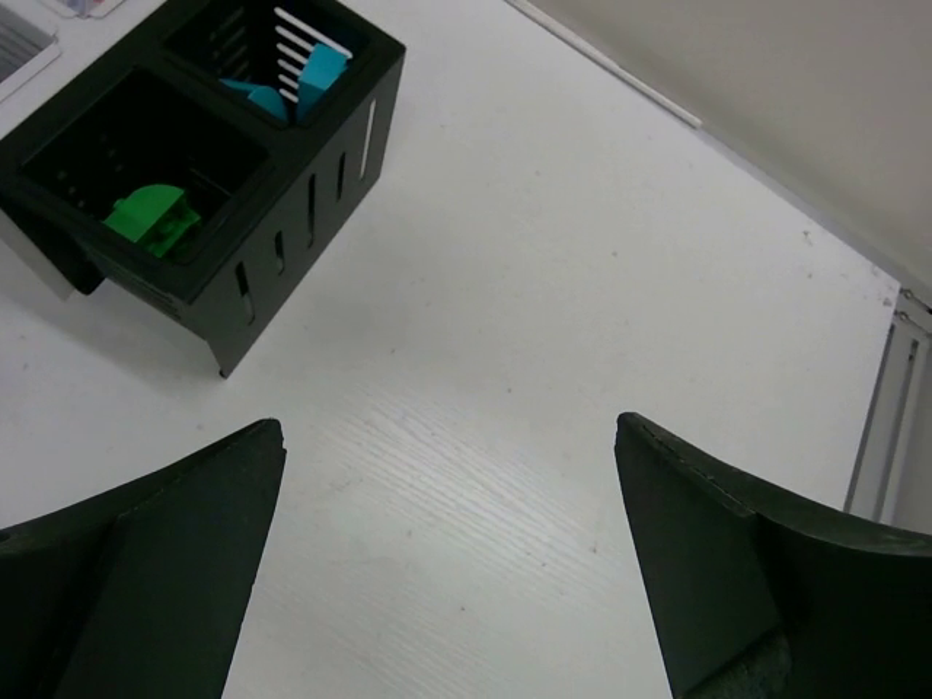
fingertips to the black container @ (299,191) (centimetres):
19.3
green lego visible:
yes
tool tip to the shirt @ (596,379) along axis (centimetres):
no shirt visible
